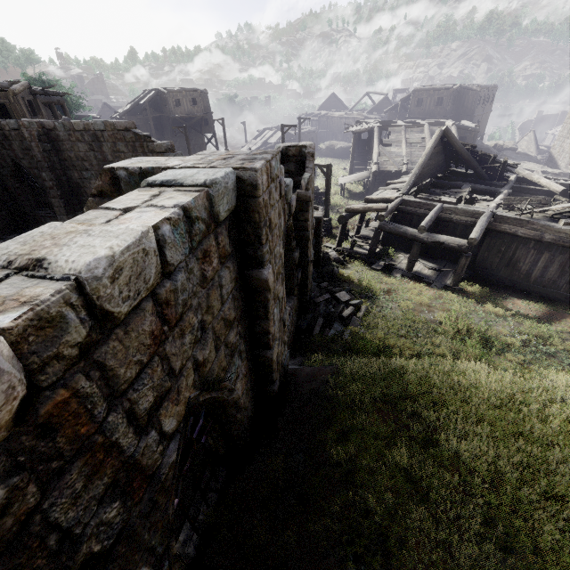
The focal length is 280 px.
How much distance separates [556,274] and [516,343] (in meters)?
5.91

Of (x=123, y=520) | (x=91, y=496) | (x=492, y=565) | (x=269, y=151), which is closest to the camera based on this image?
(x=91, y=496)

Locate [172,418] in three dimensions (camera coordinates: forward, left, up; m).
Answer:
(2.60, 1.03, -1.22)

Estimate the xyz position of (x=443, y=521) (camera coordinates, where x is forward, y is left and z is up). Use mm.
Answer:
(3256, -1806, -2701)

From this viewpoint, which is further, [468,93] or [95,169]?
[468,93]

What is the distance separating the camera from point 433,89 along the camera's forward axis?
34000 mm

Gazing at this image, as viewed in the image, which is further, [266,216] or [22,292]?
[266,216]

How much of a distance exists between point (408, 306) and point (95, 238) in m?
12.6

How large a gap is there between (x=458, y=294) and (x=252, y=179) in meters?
13.6

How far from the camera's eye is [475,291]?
1398 cm

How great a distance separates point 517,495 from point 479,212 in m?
14.3

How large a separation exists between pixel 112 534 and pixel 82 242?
6.59 feet

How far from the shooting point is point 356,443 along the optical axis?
4.31m

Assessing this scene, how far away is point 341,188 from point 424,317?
19476mm

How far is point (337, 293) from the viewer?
1227 cm

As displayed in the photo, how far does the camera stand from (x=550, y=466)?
352cm

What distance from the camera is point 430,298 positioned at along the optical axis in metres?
13.2

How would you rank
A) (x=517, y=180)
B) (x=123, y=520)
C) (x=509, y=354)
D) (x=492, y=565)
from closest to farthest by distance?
1. (x=123, y=520)
2. (x=492, y=565)
3. (x=509, y=354)
4. (x=517, y=180)

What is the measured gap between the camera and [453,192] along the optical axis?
56.1 ft

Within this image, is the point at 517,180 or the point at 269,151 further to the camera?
the point at 517,180

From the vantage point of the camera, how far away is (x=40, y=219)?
1808 cm

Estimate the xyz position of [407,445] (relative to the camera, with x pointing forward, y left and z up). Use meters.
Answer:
(4.16, -1.79, -2.34)

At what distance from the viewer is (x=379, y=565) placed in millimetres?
3111
